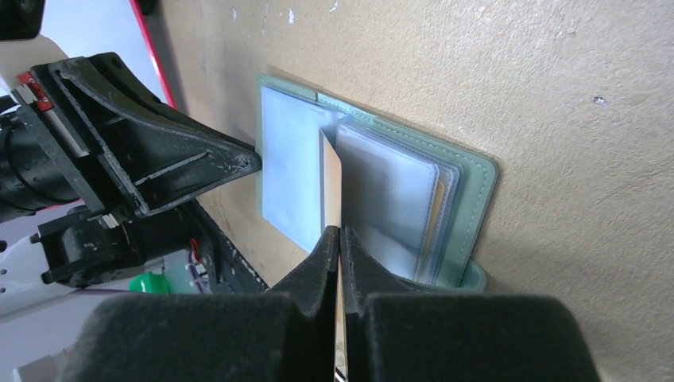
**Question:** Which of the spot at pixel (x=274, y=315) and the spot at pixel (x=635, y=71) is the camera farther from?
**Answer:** The spot at pixel (x=635, y=71)

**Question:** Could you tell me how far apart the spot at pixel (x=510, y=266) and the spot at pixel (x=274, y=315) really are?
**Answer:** Approximately 12 cm

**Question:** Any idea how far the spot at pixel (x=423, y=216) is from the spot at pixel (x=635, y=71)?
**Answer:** Approximately 8 cm

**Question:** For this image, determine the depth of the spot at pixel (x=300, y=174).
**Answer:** Approximately 21 cm

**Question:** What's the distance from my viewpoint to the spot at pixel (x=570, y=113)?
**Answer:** Approximately 10 cm

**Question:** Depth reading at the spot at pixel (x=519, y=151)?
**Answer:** Approximately 11 cm

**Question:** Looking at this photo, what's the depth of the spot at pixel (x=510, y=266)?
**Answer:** Approximately 13 cm

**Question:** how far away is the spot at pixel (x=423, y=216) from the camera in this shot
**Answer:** Approximately 14 cm

